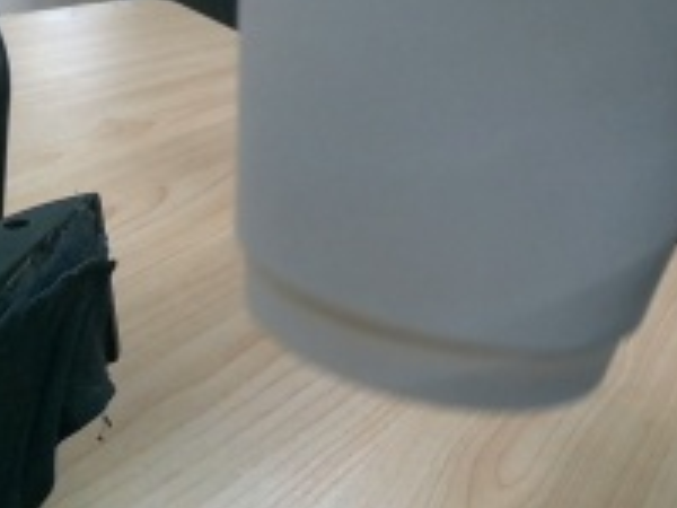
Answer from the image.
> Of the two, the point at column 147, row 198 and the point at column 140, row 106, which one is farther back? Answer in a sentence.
Between the point at column 147, row 198 and the point at column 140, row 106, the object deeper in the scene is the point at column 140, row 106.
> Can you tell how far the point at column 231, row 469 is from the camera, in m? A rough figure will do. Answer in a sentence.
The z-distance from the camera to the point at column 231, row 469 is 0.26 meters.
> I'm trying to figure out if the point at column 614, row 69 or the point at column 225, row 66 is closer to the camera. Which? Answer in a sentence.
For the point at column 614, row 69 versus the point at column 225, row 66, closer to the camera is the point at column 614, row 69.
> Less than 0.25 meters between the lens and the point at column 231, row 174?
nope
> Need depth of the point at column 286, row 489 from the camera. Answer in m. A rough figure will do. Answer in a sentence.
From where the picture was taken, the point at column 286, row 489 is about 0.25 meters away.
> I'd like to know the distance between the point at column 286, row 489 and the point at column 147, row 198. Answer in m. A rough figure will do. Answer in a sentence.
The straight-line distance between the point at column 286, row 489 and the point at column 147, row 198 is 0.19 meters.
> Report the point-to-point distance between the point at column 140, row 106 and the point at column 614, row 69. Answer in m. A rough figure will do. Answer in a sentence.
A straight line from the point at column 140, row 106 to the point at column 614, row 69 would be 0.43 meters long.
